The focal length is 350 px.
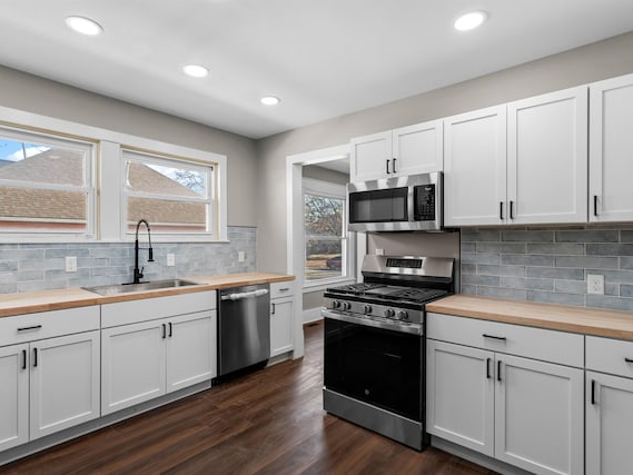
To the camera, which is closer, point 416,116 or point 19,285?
point 19,285

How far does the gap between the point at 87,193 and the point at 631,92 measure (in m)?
3.69

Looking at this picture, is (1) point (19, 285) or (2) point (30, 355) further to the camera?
(1) point (19, 285)

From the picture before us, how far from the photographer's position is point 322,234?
18.7 ft

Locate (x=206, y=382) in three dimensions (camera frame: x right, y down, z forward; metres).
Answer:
(-0.96, 1.25, 2.98)

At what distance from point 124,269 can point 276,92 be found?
2.01 m

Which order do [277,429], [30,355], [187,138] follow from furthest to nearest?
[187,138], [277,429], [30,355]

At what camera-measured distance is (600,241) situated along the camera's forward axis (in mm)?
2204

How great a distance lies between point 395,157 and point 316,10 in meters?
1.18

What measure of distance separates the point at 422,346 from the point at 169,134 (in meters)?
2.93

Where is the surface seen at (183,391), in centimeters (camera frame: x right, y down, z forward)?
(-110, 126, 281)

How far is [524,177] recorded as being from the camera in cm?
219

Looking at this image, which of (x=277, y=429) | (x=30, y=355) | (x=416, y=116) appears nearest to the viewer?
(x=30, y=355)

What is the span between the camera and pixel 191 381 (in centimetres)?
280

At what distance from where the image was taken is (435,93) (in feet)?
9.44

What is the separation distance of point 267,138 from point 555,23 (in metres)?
2.86

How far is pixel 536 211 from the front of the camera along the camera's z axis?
2.14 meters

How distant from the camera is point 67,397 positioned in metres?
2.12

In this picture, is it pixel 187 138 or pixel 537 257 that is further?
pixel 187 138

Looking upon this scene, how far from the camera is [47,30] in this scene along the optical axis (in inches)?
78.0

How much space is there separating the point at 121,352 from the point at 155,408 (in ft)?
1.91

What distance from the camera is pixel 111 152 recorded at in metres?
2.92

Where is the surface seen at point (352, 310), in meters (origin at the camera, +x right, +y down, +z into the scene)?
(0.25, 0.52, 2.49)
